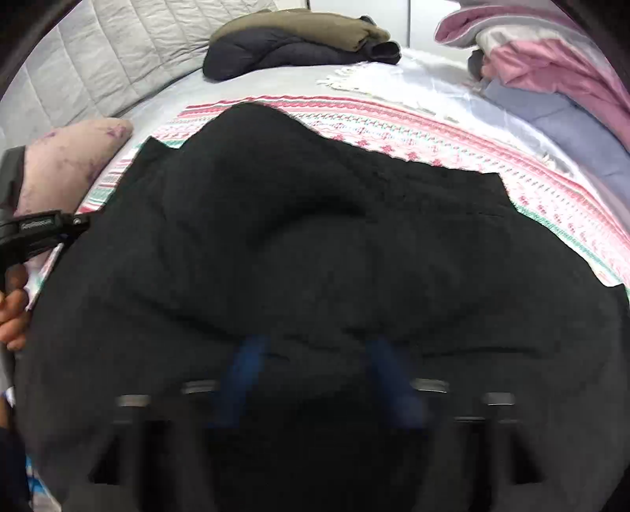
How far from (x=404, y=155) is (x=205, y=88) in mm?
530

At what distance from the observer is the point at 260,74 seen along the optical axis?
1.308 feet

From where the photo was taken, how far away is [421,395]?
72 millimetres

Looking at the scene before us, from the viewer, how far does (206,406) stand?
0.222 feet

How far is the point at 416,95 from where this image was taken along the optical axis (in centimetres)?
28.7

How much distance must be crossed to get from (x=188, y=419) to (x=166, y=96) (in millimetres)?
792

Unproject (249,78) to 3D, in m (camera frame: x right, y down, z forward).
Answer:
(-0.153, -0.435, 0.392)

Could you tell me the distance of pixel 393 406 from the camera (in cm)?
7.2

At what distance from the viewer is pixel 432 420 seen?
0.194ft

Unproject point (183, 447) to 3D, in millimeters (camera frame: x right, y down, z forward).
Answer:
(-37, 47, 46)

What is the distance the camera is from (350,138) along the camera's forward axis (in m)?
0.238

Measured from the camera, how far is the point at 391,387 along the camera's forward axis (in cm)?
8.0

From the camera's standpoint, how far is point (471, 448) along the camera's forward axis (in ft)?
0.152

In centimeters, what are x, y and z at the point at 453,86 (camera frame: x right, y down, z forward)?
(25.6, -35.7, 30.1)
